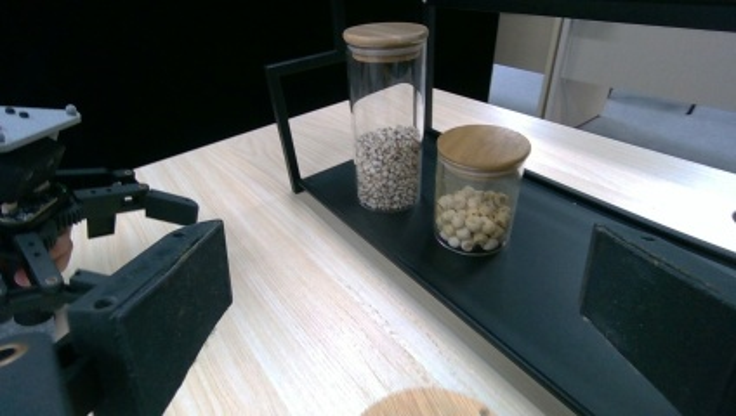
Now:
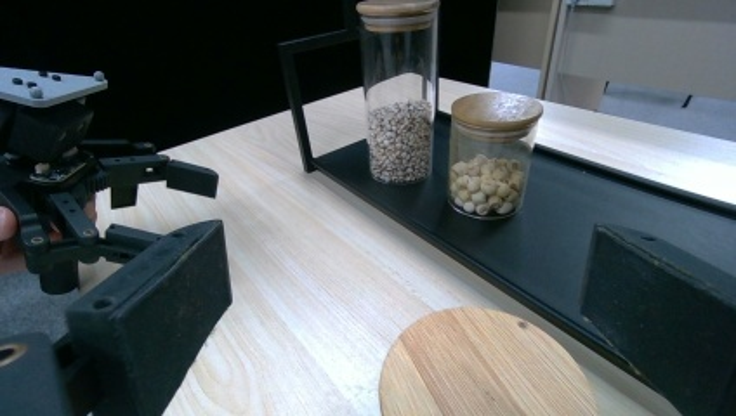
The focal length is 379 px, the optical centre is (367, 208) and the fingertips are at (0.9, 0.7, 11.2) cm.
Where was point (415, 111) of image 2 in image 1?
[403, 141]
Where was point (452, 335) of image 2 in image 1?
out of view
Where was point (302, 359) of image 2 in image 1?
[274, 407]
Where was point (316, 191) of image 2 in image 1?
[303, 215]
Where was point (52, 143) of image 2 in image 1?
[18, 183]
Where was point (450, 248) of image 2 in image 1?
[431, 289]
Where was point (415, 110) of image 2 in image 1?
[403, 139]
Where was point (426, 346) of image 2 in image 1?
out of view
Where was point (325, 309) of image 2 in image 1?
[301, 349]
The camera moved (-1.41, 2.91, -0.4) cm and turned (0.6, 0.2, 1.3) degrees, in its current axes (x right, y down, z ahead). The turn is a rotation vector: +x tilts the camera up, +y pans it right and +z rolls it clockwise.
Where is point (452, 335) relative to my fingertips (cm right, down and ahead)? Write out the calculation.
Match in image 1: out of view, so can't triangulate
Depth ≈ 11.5 cm
Right of the camera = (x − centre x) × depth / focal length = (452 − 367) × 11.5 / 379 = 2.6 cm
Down from the camera = (y − centre y) × depth / focal length = (335 − 208) × 11.5 / 379 = 3.9 cm
From the fingertips = (right, down, depth) − fingertips = (2.6, 3.9, 11.5) − (0.9, 0.7, 11.2) = (1.7, 3.2, 0.3) cm
Would closing now pinch that exact spot? no
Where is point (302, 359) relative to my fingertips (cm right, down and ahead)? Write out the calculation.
Match in image 1: (274, 407)
Lens distortion: small
Without the rotation = (274, 407) rotated by (-0.6, -0.2, -1.3) degrees = (277, 414)
Parallax in y = 414 − 359 = 55 px
Pixels from centre = 414 − 208 = 206 px
Depth = (focal length × move down − pixels from centre × move ahead) / parallax = (379 × 2.91 − 206 × (-0.4)) / 55 = (1102.89 − (-82.4)) / 55 = 1185.29 / 55 = 21.6 cm
Right of the camera = (x − centre x) × depth / focal length = (302 − 367) × 21.6 / 379 = -3.7 cm
Down from the camera = (y − centre y) × depth / focal length = (359 − 208) × 21.6 / 379 = 8.6 cm
From the fingertips = (right, down, depth) − fingertips = (-3.7, 8.6, 21.6) − (0.9, 0.7, 11.2) = (-4.6, 7.9, 10.4) cm
Would closing now pinch that exact spot? no
